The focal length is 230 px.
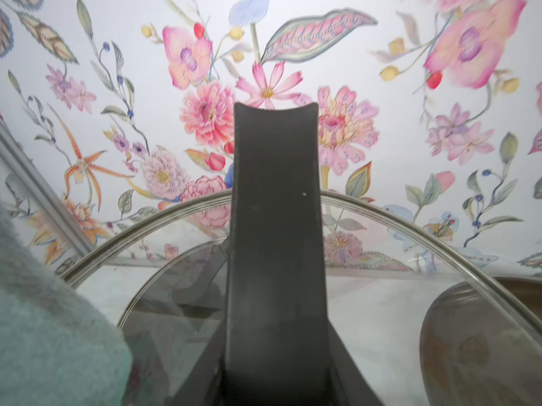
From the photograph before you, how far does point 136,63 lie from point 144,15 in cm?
7.2

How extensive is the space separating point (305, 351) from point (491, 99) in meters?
0.427

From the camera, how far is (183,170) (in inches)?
19.18

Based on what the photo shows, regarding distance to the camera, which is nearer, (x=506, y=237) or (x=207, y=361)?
(x=207, y=361)

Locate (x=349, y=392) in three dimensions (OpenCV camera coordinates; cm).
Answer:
(2.2, 4.9, 6.5)

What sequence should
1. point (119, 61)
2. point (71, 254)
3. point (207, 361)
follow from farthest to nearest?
1. point (71, 254)
2. point (119, 61)
3. point (207, 361)

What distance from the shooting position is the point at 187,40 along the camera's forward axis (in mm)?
350

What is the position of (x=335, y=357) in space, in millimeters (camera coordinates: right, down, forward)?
(21, 48, 77)

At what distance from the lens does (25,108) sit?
1.558ft

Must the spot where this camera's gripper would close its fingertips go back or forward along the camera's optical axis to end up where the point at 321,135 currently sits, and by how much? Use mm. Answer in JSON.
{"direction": "forward", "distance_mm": 295}

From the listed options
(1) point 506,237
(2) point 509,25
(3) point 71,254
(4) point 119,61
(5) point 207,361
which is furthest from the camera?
(3) point 71,254

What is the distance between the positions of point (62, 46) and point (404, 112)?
0.587 m

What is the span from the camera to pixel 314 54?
32.8 cm

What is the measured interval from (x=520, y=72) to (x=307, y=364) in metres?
0.441

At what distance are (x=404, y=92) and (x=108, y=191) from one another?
65.1 cm

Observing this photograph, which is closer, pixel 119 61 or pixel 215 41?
pixel 215 41

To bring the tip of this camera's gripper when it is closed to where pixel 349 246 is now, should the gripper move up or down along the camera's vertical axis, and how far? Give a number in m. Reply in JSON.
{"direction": "down", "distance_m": 0.041}

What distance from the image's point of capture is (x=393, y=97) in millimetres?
338

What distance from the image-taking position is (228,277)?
0.074 m

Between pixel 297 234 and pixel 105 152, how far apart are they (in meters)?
0.571

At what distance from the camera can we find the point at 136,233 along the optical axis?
159 mm

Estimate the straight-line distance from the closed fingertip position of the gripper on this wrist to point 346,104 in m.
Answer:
0.346

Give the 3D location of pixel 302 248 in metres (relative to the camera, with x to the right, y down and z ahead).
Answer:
(0.010, 0.014, 0.076)

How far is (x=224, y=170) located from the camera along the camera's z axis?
0.469 m

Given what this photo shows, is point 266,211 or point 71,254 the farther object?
point 71,254

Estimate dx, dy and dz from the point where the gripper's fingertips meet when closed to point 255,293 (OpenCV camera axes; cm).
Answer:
(-0.7, -2.1, -2.5)

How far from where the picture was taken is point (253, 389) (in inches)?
2.57
